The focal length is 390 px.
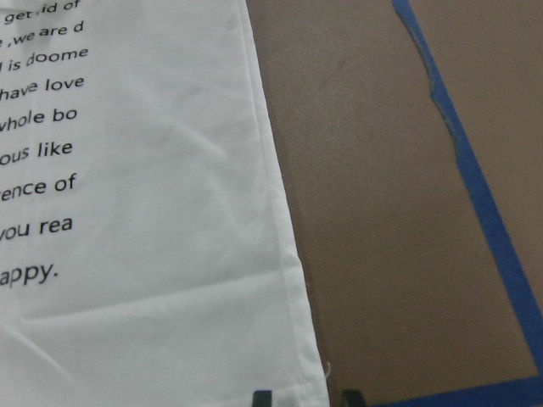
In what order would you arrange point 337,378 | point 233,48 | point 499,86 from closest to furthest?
point 337,378 → point 499,86 → point 233,48

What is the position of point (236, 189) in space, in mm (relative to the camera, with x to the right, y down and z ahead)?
(-18, -6, 193)

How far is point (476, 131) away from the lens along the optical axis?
0.198 m

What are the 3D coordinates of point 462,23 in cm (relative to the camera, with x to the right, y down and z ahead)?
(11.0, -10.4, 22.6)

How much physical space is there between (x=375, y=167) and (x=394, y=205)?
0.86 inches

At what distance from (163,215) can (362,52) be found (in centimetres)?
14.3

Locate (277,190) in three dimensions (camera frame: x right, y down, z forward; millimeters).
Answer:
(3, -6, 191)

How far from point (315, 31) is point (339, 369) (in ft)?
0.605

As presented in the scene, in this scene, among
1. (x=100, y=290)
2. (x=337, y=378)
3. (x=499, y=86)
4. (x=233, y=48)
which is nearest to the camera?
(x=337, y=378)

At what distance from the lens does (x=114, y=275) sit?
182mm

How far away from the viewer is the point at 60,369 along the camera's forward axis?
16.7 cm

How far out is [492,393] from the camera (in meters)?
0.152

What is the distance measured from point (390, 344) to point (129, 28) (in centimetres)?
23.3

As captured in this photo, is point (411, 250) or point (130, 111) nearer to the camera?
point (411, 250)

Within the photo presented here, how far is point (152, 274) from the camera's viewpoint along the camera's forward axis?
0.593 feet

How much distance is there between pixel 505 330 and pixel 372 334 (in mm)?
54

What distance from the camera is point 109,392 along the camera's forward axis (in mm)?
162

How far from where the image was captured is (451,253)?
0.572ft

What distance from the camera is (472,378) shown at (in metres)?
0.154

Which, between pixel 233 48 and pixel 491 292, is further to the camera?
pixel 233 48

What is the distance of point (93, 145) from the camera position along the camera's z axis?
213 mm

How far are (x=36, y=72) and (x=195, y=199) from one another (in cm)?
13.8

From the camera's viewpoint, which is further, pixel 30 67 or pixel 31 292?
pixel 30 67
